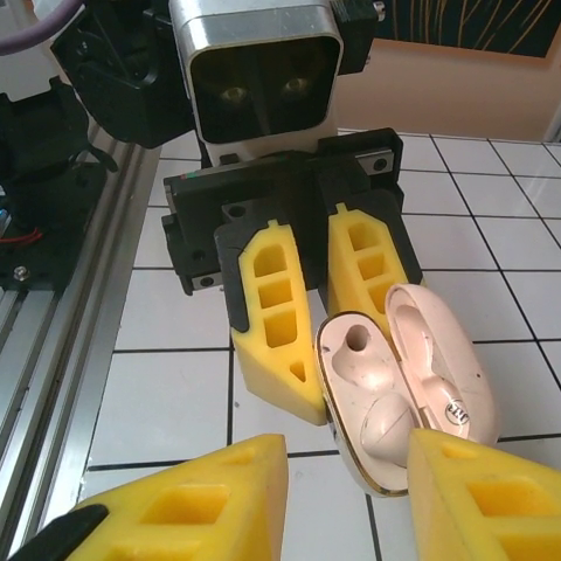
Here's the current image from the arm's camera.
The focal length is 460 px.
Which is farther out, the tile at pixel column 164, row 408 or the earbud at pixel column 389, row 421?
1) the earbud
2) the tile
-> 2) the tile
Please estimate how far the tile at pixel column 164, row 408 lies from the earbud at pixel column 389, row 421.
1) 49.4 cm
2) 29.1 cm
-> 2) 29.1 cm
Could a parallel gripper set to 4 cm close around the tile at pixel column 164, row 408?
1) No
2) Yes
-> 1) No
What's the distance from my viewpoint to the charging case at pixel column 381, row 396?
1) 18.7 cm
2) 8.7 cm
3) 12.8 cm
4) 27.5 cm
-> 3) 12.8 cm
